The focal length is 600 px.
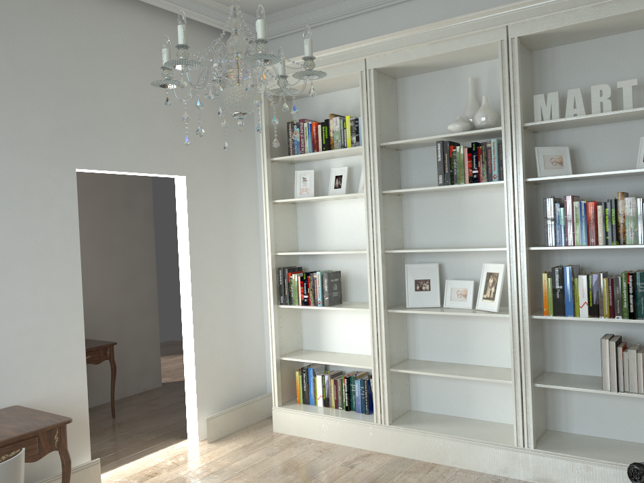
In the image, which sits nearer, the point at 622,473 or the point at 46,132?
the point at 622,473

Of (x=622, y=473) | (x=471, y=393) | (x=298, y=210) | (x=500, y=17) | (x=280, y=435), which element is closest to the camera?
(x=622, y=473)

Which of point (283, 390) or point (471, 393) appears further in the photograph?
point (283, 390)

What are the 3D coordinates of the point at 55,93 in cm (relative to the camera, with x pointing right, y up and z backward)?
(-162, 90, -366)

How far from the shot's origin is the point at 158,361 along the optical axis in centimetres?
627

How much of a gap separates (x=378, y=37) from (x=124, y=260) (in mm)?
3433

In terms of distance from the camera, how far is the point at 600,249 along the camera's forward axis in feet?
11.9

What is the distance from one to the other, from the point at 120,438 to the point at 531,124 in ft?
12.4

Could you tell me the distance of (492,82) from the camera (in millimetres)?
3975

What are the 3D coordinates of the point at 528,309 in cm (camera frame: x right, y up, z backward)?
(122, -40, -353)

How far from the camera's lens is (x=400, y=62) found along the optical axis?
3.94m

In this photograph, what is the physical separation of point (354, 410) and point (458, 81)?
97.6 inches

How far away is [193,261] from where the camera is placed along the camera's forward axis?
4.54 m

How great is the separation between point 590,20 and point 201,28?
283 cm

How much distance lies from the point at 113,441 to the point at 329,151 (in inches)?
109

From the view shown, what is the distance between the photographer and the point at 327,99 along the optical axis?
186 inches

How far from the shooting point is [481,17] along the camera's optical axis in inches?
141

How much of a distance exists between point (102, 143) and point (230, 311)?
1667 millimetres

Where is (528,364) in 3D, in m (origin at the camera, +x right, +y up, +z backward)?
(1.22, -0.73, -3.53)

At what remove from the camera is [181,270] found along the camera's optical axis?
4567mm

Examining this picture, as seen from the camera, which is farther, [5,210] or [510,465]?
[510,465]

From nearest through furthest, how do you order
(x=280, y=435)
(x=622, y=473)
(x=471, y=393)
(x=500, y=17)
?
(x=622, y=473) → (x=500, y=17) → (x=471, y=393) → (x=280, y=435)

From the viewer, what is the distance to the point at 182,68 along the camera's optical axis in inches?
77.2
